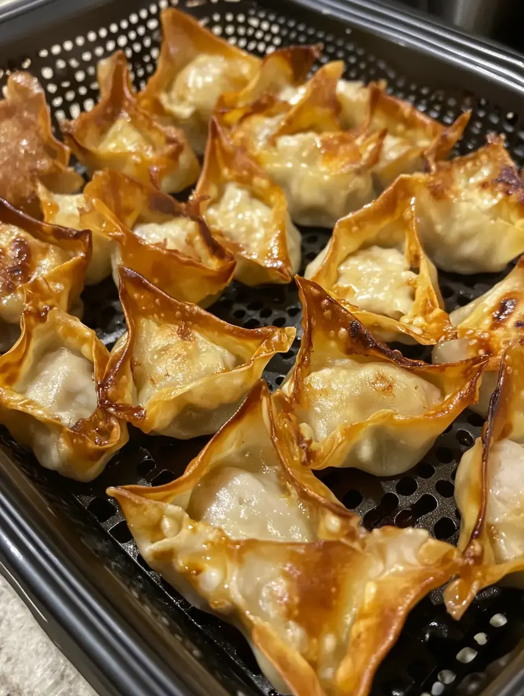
Query: I'd like the distance from the camera to the golden-brown wonton wrapper near (367,392). Measure in cm. Number only.
Result: 23.8
Query: camera to the creamy white filling near (250,505) distance pls
Measure in cm. Number only.
Result: 22.1
Query: Find the distance between the creamy white filling near (250,505) and the golden-brown wonton wrapper near (367,392). Measure in cm. Number only.
Result: 4.3
Query: Is it the case that the spot at (250,233) is closer to the camera than the spot at (240,508)?
Result: no
Query: Tell me how far into the scene the spot at (442,338) sits, measured from the camera. Measure in cm. Number only.
Result: 24.6
Query: In this picture, how far from the camera is the spot at (220,364)? Measure in cm. Number only.
Result: 24.8
Query: Could you work out the distance between the spot at (442,338) and the spot at (220,364)? Measure in cm. Number only.
Result: 6.0
